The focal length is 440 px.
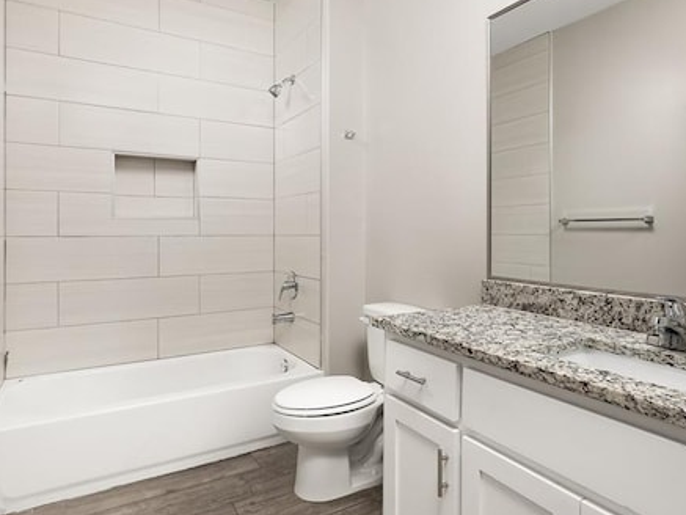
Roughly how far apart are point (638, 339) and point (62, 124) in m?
2.87

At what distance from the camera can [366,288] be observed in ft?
8.50

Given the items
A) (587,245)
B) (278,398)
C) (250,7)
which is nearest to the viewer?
(587,245)

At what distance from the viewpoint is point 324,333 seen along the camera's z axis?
2.52 m

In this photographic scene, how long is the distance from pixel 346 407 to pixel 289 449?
728 mm

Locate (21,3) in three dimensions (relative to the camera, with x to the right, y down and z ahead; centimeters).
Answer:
(-169, -134, 238)

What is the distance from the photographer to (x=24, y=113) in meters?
2.43

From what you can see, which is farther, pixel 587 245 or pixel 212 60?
pixel 212 60

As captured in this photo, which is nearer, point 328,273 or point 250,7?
point 328,273

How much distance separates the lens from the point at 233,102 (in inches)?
115

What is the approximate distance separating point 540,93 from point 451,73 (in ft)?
1.60

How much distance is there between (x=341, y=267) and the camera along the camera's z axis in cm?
252

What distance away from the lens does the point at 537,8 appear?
1506 mm

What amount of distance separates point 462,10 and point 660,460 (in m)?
1.79

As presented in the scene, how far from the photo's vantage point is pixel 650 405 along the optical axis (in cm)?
72

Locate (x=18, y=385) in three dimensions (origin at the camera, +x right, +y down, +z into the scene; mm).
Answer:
(-1639, 642, 2391)

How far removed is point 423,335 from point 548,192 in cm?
74

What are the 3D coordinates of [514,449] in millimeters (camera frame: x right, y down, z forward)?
(395, 439, 1012)

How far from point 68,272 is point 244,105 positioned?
1.45 meters

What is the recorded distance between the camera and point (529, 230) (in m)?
1.61

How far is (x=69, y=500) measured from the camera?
2.01m

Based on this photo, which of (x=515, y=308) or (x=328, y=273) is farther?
(x=328, y=273)

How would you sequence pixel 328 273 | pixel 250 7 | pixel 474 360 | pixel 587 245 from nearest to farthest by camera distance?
pixel 474 360 < pixel 587 245 < pixel 328 273 < pixel 250 7
